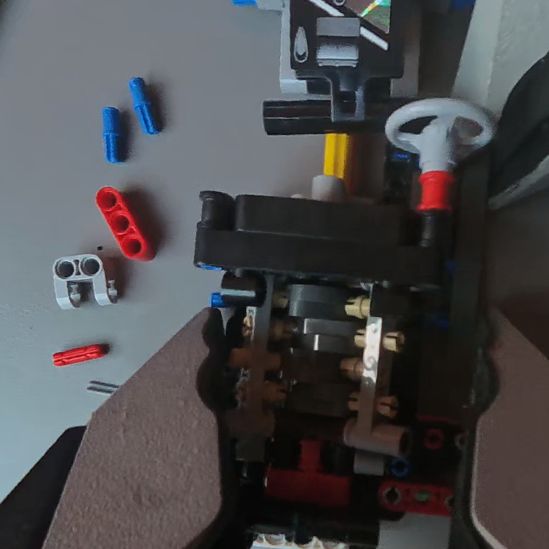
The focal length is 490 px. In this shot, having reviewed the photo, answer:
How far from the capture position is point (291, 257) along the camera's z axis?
0.107 m

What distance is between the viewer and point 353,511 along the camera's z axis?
0.115 m

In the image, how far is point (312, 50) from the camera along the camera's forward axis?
118 mm

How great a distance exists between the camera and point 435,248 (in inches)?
3.99

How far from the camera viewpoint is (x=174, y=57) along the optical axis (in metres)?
0.174

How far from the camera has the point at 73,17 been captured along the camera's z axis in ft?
0.599

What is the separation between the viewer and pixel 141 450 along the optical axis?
0.085 metres

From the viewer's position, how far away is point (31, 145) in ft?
0.590

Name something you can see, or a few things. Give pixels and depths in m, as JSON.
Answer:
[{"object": "grey connector", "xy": [81, 281], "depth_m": 0.163}, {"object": "thin red axle", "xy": [79, 354], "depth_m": 0.163}, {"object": "red three-hole beam", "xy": [125, 224], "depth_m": 0.167}, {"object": "small white steering wheel", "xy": [439, 126], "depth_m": 0.105}]
